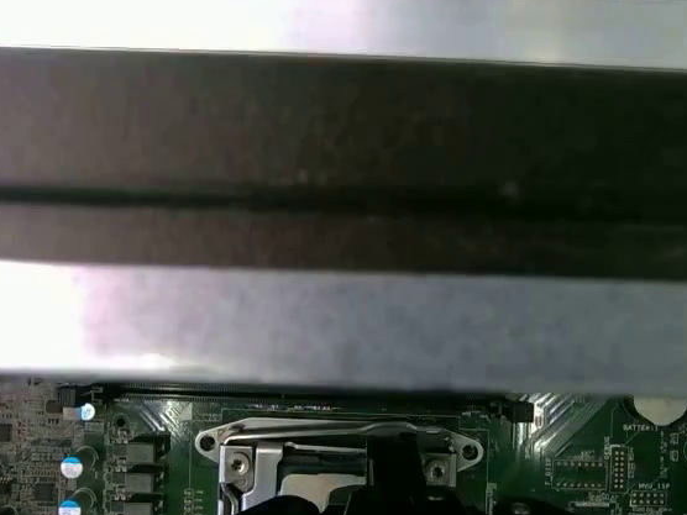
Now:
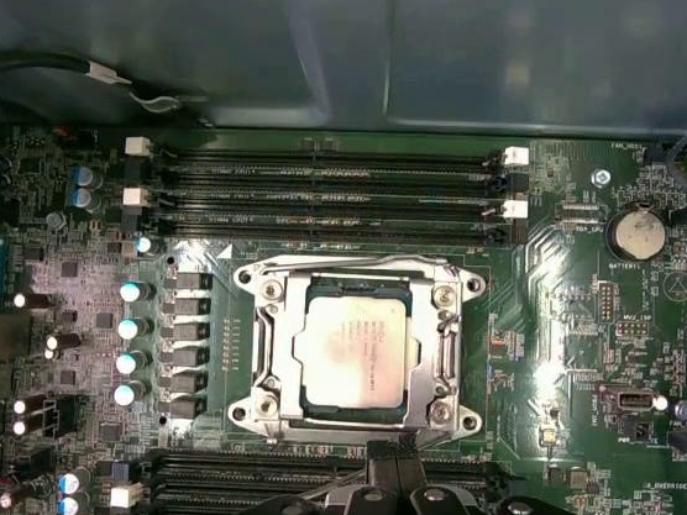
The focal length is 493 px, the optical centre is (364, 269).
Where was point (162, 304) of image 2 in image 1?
[112, 472]
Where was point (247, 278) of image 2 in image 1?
[210, 444]
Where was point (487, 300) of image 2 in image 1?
[485, 468]
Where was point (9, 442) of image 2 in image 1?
out of view
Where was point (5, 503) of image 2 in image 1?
out of view
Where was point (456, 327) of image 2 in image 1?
hidden
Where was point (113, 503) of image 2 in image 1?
out of view
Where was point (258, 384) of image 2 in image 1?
out of view
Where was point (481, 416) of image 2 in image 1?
out of view
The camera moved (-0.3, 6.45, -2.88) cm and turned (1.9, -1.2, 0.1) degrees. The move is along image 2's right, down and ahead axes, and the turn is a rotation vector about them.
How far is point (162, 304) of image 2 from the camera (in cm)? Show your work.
Same point in image 1: (112, 472)
Lens distortion: small
Corrected for the turn = (112, 472) rotated by (-1.9, 1.2, -0.1) degrees = (122, 490)
Shift in y = 490 − 304 = 186 px
Pixels from centre = 490 − 269 = 221 px
Depth = (focal length × move down − pixels from centre × move ahead) ÷ shift = (493 × 6.45 − 221 × (-2.88)) ÷ 186 = (3179.85 − (-636.48)) ÷ 186 = 3816.33 ÷ 186 = 20.5 cm
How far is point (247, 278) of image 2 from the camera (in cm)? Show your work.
Same point in image 1: (210, 444)
Lens distortion: small
Corrected for the turn = (210, 444) rotated by (-1.9, 1.2, -0.1) degrees = (220, 462)
Shift in y = 462 − 278 = 184 px
Pixels from centre = 462 − 269 = 193 px
Depth = (focal length × move down − pixels from centre × move ahead) ÷ shift = (493 × 6.45 − 193 × (-2.88)) ÷ 184 = (3179.85 − (-555.84)) ÷ 184 = 3735.69 ÷ 184 = 20.3 cm
